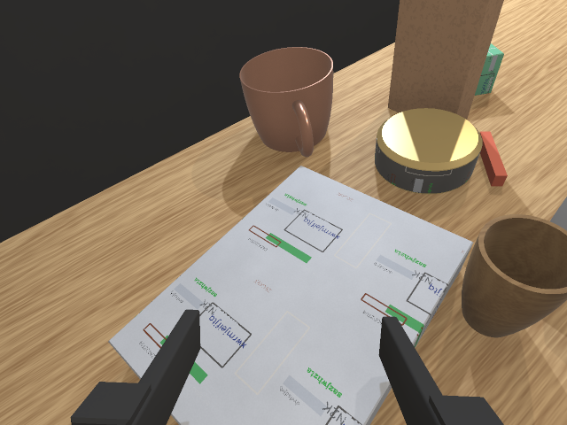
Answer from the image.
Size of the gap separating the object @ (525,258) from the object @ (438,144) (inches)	3.3
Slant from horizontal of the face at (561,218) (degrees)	90
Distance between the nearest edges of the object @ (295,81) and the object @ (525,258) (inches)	6.0
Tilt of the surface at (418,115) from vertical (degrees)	90
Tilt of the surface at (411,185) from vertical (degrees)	0
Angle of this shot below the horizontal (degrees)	48
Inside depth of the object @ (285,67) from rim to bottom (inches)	2.5
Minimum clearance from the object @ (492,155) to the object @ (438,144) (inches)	0.4
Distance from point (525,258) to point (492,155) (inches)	5.2
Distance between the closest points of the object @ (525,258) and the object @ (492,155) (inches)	4.0
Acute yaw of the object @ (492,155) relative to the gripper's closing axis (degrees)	84
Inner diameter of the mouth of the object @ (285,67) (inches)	3.4
